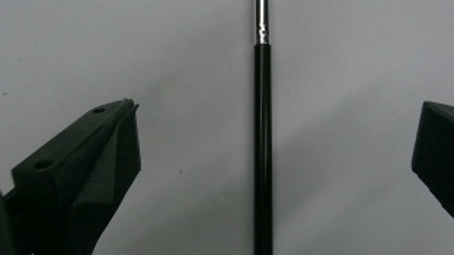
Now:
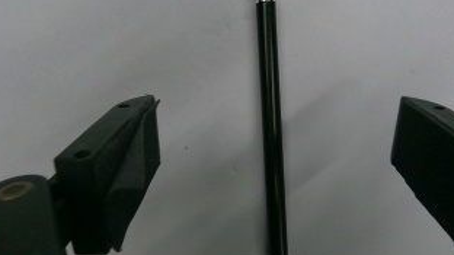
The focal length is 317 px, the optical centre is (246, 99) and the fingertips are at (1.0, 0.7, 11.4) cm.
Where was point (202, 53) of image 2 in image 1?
[203, 85]
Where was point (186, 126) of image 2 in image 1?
[182, 151]
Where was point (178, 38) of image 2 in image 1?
[182, 71]
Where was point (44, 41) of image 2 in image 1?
[63, 67]
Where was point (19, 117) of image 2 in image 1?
[27, 132]
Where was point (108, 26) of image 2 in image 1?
[121, 58]
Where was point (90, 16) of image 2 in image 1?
[108, 48]
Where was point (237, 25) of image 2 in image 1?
[237, 64]
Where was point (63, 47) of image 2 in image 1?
[79, 72]
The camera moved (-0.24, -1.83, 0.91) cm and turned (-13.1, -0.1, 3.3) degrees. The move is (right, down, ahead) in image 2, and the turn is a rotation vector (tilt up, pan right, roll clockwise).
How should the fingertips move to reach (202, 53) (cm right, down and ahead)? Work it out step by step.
In image 1: (203, 85)
Lens distortion: small
With the camera's turn undone = (203, 85) rotated by (13.1, 0.1, -3.3) degrees = (199, 13)
Disparity in y = 13 - 53 = -40 px
Pixels from centre = 13 - 99 = -86 px
Depth = (focal length * move down - pixels from centre * move ahead) / disparity = (317 * (-1.83) - (-86) * 0.91) / (-40) = (-580.11 - (-78.26)) / (-40) = -501.85 / (-40) = 12.5 cm
Right of the camera = (x - centre x) * depth / focal length = (202 - 246) * 12.5 / 317 = -1.7 cm
Down from the camera = (y - centre y) * depth / focal length = (53 - 99) * 12.5 / 317 = -1.8 cm
From the fingertips = (right, down, depth) - fingertips = (-1.7, -1.8, 12.5) - (1.0, 0.7, 11.4) = (-2.7, -2.5, 1.1) cm
Would the fingertips close on that exact spot? no
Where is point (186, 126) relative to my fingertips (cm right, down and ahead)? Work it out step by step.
In image 1: (182, 151)
Lens distortion: small
With the camera's turn undone = (182, 151) rotated by (13.1, 0.1, -3.3) degrees = (184, 82)
Disparity in y = 82 - 126 = -44 px
Pixels from centre = 82 - 99 = -17 px
Depth = (focal length * move down - pixels from centre * move ahead) / disparity = (317 * (-1.83) - (-17) * 0.91) / (-44) = (-580.11 - (-15.47)) / (-44) = -564.64 / (-44) = 12.8 cm
Right of the camera = (x - centre x) * depth / focal length = (186 - 246) * 12.8 / 317 = -2.4 cm
Down from the camera = (y - centre y) * depth / focal length = (126 - 99) * 12.8 / 317 = 1.1 cm
From the fingertips = (right, down, depth) - fingertips = (-2.4, 1.1, 12.8) - (1.0, 0.7, 11.4) = (-3.4, 0.4, 1.4) cm
Would the fingertips close on that exact spot? maybe
